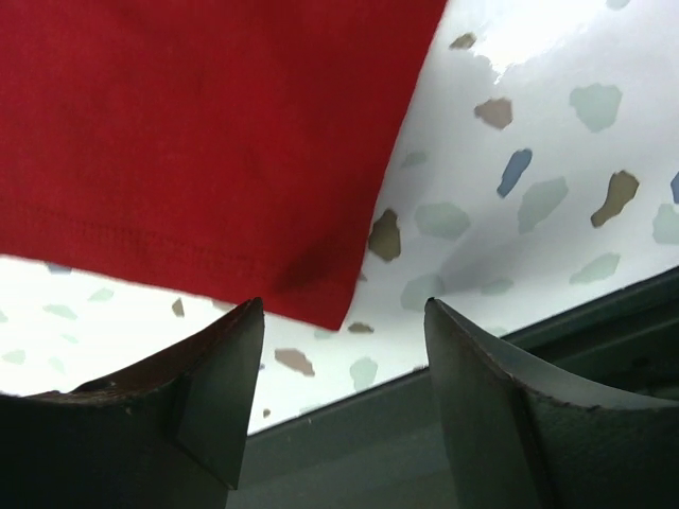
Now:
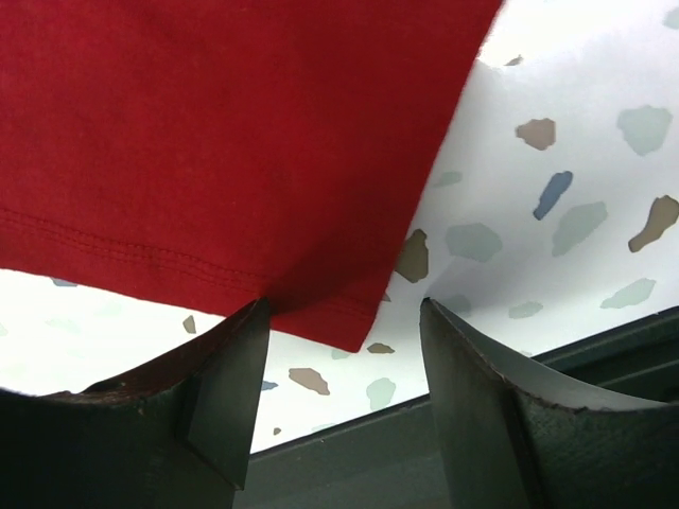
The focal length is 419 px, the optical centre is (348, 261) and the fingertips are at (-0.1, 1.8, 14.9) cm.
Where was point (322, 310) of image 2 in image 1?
[302, 290]
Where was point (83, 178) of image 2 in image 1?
[71, 167]
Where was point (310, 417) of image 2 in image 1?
[297, 398]
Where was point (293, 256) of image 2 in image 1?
[273, 237]
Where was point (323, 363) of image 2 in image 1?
[306, 343]
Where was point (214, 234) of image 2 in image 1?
[200, 219]
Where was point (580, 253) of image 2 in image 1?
[546, 230]
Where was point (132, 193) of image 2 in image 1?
[117, 180]
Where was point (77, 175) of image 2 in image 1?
[66, 164]
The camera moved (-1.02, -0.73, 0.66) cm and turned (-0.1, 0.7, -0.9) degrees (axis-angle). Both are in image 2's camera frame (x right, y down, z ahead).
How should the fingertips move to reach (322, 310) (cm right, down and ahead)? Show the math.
Match in image 1: (302, 290)
Lens distortion: small
Without the rotation = (302, 290) rotated by (0.1, -0.7, 0.9) degrees = (296, 289)
Disparity in x = 296 − 322 = -26 px
Pixels from centre = 296 − 348 = -52 px
Depth = (focal length × move right − pixels from centre × move ahead) / disparity = (419 × (-1.02) − (-52) × 0.66) / (-26) = (-427.38 − (-34.32)) / (-26) = -393.06 / (-26) = 15.1 cm
Right of the camera = (x − centre x) × depth / focal length = (322 − 348) × 15.1 / 419 = -0.9 cm
Down from the camera = (y − centre y) × depth / focal length = (310 − 261) × 15.1 / 419 = 1.8 cm
From the fingertips = (right, down, depth) − fingertips = (-0.9, 1.8, 15.1) − (-0.1, 1.8, 14.9) = (-0.8, 0.0, 0.2) cm
Between the fingers? yes
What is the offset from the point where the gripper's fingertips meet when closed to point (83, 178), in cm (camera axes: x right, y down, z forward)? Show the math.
Match in image 1: (71, 167)
Lens distortion: small
Without the rotation = (71, 167) rotated by (0.1, -0.7, 0.9) degrees = (65, 161)
Disparity in x = 65 − 83 = -18 px
Pixels from centre = 65 − 348 = -283 px
Depth = (focal length × move right − pixels from centre × move ahead) / disparity = (419 × (-1.02) − (-283) × 0.66) / (-18) = (-427.38 − (-186.78)) / (-18) = -240.6 / (-18) = 13.4 cm
Right of the camera = (x − centre x) × depth / focal length = (83 − 348) × 13.4 / 419 = -8.5 cm
Down from the camera = (y − centre y) × depth / focal length = (178 − 261) × 13.4 / 419 = -2.7 cm
From the fingertips = (right, down, depth) − fingertips = (-8.5, -2.7, 13.4) − (-0.1, 1.8, 14.9) = (-8.4, -4.5, -1.5) cm
Between the fingers? no
